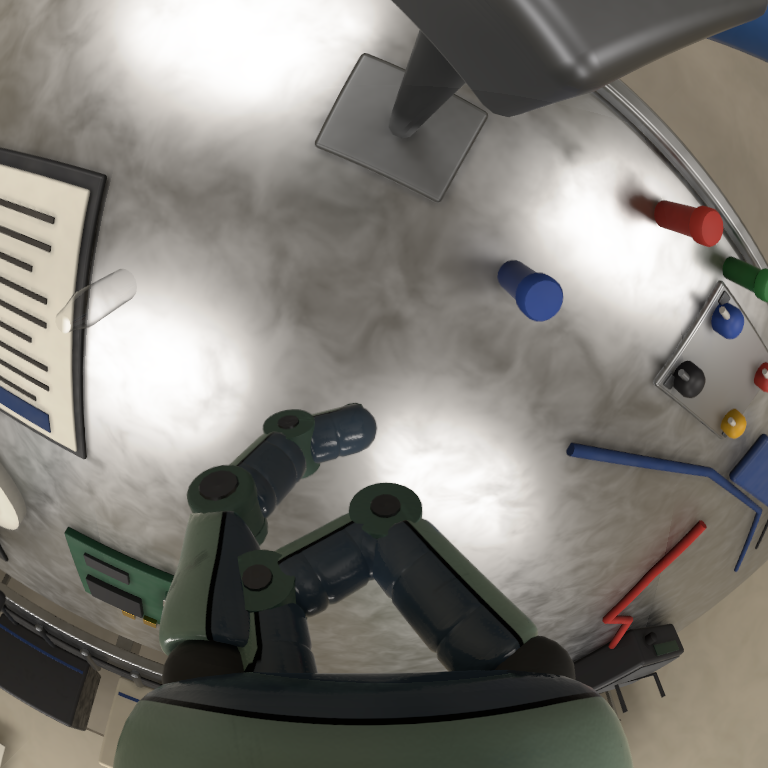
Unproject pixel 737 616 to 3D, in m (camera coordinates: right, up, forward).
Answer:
(2.843, -1.870, 1.683)

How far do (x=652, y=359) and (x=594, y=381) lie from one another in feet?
0.24

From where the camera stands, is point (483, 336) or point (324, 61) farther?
point (483, 336)

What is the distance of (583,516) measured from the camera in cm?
45.1

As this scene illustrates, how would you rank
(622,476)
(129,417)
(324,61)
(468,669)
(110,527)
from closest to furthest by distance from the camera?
1. (468,669)
2. (324,61)
3. (129,417)
4. (622,476)
5. (110,527)

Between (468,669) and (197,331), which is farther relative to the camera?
(197,331)

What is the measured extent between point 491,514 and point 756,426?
18.51 inches

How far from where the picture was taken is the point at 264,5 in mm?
166

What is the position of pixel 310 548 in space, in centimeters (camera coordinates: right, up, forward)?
(-1.0, -2.3, 5.0)

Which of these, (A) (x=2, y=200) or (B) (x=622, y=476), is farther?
(B) (x=622, y=476)

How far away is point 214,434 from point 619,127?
0.47 metres

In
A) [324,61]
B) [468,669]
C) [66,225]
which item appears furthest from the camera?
[66,225]

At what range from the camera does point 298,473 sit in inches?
2.91

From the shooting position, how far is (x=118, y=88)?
7.24 inches

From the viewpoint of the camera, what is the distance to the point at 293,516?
1.383ft

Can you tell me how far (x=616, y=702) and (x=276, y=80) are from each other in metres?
4.46

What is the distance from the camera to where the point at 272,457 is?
0.227ft

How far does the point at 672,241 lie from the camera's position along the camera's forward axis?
0.26 meters

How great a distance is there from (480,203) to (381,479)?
0.28 meters

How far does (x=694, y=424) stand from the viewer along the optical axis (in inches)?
14.91

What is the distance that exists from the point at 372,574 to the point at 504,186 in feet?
0.91

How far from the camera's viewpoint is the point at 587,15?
1.8 cm

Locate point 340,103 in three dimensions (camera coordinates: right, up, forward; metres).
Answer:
(-0.029, 0.190, 0.208)
